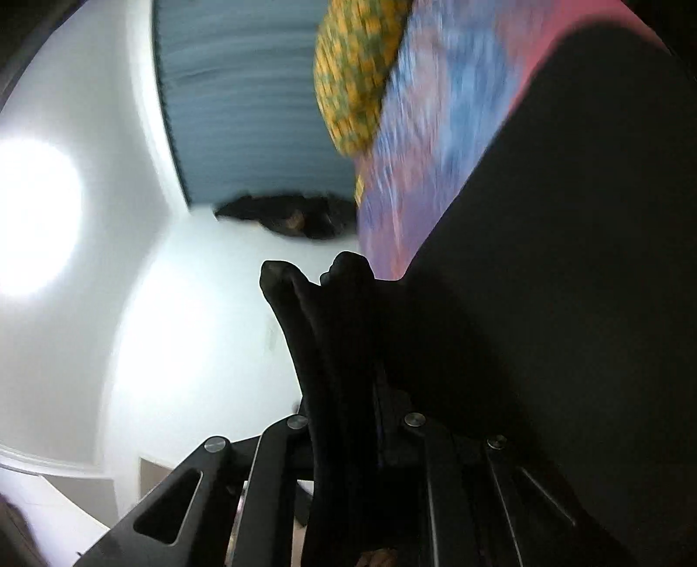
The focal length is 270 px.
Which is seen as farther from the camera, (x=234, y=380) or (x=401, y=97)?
(x=234, y=380)

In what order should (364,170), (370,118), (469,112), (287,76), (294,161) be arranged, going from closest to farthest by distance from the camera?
(469,112), (370,118), (364,170), (287,76), (294,161)

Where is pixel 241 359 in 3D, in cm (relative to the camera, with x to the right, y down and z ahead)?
(-83.3, 45.5, 186.5)

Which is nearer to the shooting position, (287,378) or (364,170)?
(364,170)

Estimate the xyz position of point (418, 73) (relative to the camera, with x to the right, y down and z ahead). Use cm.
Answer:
(12.1, -40.5, 34.4)

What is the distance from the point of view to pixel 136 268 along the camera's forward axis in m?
1.96

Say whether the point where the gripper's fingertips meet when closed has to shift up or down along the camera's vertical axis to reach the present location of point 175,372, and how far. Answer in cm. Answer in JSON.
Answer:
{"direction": "down", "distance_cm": 52.8}

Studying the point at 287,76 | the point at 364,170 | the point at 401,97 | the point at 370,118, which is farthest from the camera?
the point at 287,76

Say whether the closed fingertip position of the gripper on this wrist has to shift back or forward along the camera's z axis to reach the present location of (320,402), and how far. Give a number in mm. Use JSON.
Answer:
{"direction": "back", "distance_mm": 37}

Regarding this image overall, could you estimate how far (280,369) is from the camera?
1.89 metres

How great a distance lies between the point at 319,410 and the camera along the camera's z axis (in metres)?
0.09

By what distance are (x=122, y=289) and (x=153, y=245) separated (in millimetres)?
595

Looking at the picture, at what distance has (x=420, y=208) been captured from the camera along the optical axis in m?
0.32

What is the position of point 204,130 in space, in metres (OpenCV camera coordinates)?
(-1.350, -1.544, 1.814)

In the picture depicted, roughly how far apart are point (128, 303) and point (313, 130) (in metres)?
2.31

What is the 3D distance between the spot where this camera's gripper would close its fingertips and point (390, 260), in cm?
35.8

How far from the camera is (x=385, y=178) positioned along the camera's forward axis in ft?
1.89

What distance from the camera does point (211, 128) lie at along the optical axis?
1.81m

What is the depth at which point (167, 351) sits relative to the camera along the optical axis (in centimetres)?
174.9

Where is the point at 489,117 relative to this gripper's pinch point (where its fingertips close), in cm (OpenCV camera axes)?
(11.1, -18.5, 3.0)

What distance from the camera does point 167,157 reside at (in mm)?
1869

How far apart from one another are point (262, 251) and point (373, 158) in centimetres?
181.4

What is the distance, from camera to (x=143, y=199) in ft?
6.06

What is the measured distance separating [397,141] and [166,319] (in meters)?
2.23

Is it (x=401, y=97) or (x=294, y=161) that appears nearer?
(x=401, y=97)

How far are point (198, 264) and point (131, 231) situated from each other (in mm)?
792

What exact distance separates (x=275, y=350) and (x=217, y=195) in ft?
5.87
